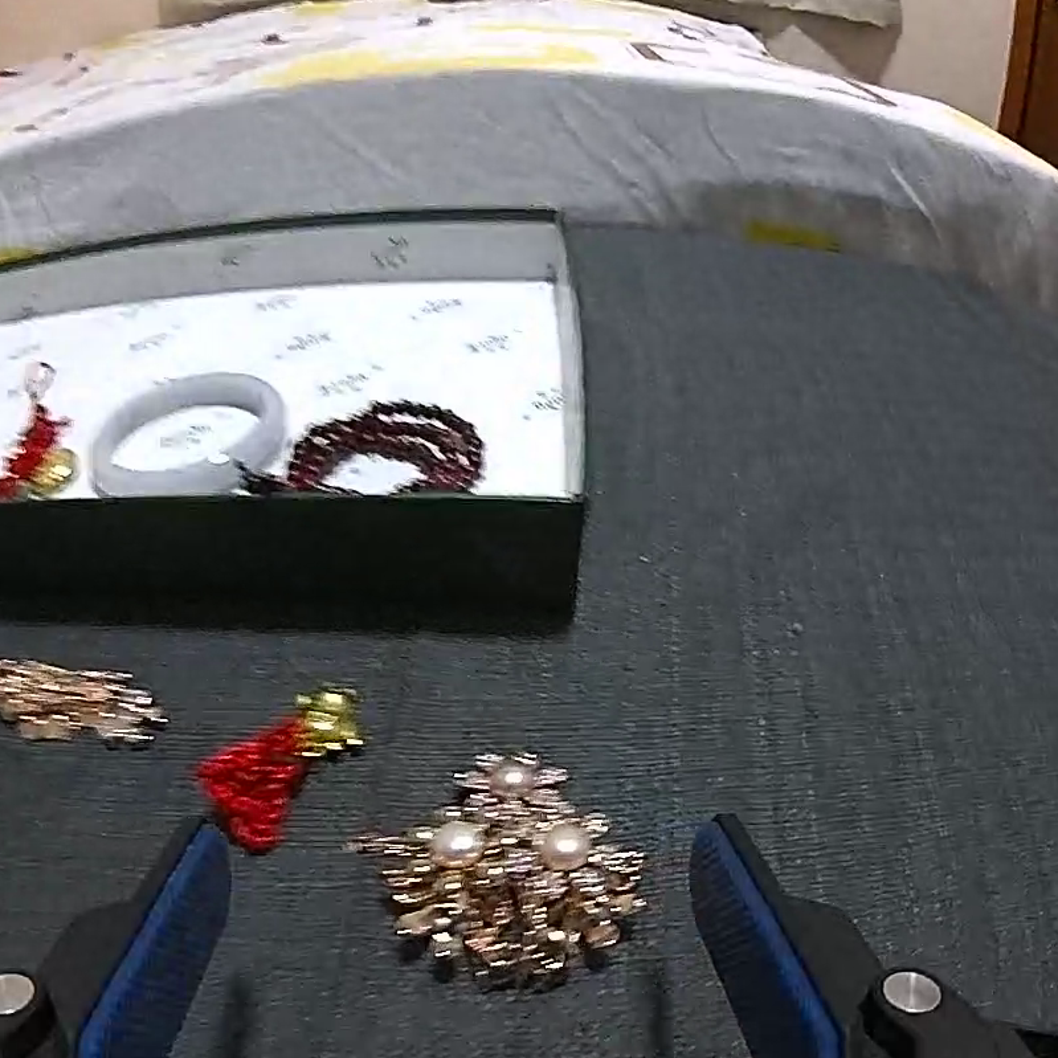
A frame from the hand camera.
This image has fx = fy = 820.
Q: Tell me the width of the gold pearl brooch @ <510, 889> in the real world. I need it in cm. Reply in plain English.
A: The gold pearl brooch @ <510, 889> measures 4.2 centimetres across.
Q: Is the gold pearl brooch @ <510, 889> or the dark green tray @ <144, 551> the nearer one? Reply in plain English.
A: Out of the gold pearl brooch @ <510, 889> and the dark green tray @ <144, 551>, closest to the camera is the gold pearl brooch.
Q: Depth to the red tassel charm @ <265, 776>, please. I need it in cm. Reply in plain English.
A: The estimated depth of the red tassel charm @ <265, 776> from the camera is 16.2 centimetres.
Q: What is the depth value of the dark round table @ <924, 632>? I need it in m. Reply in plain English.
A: In camera coordinates, the dark round table @ <924, 632> has a depth of 0.196 metres.
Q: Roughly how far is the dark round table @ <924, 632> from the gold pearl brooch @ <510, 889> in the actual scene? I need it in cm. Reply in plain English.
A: In the real scene, the dark round table @ <924, 632> and the gold pearl brooch @ <510, 889> are separated by 13.6 centimetres, point to point.
